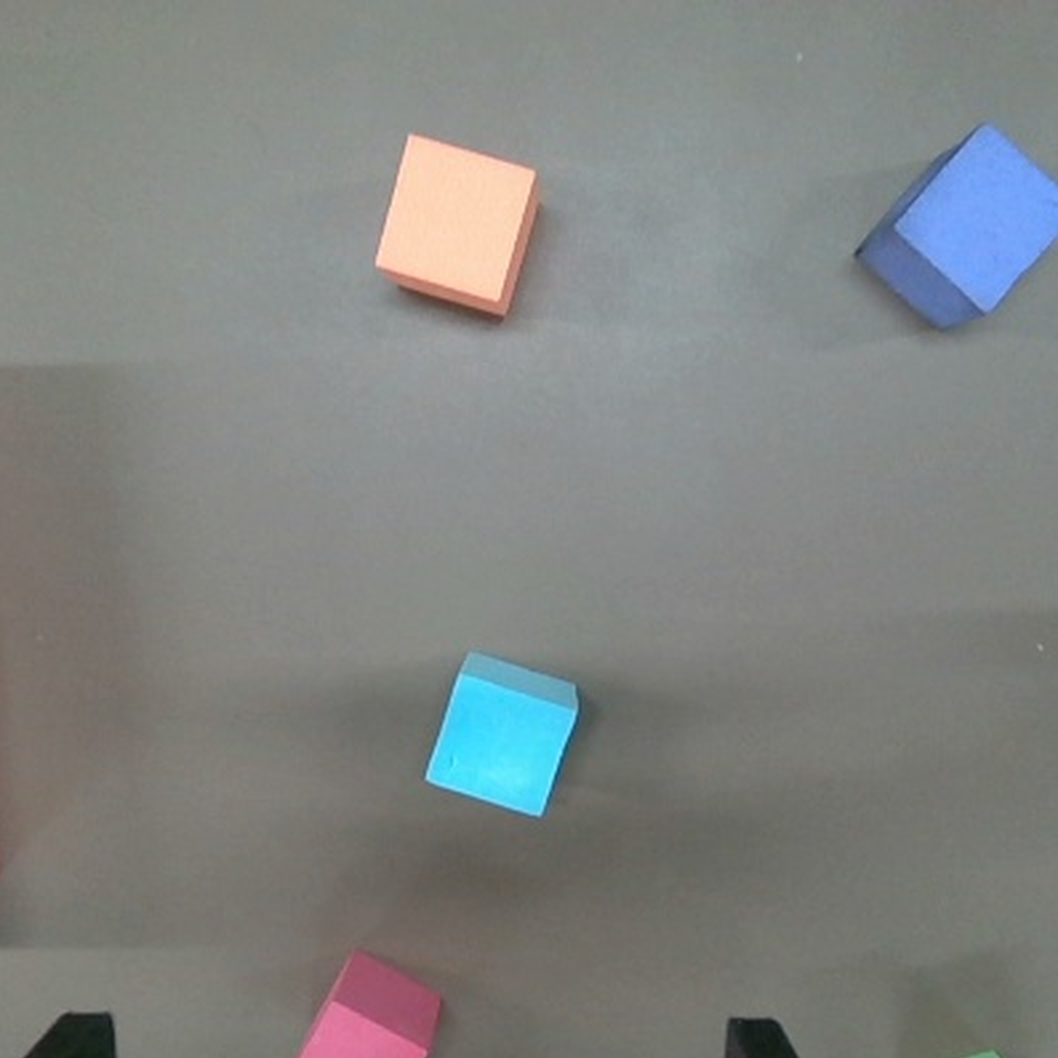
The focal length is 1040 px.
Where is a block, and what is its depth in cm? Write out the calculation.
Location: (976, 219)
Opposite edges: (914, 181), (1019, 276)
Size in the image = √((1019 − 914)² + (276 − 181)²) = 142 px
True size ≈ 6.3 cm
Depth = focal length × true size ÷ size in the image = 1040 × 6.3 ÷ 142 = 46.1 cm
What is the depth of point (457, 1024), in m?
0.603
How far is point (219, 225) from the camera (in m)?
0.534
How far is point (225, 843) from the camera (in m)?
0.592
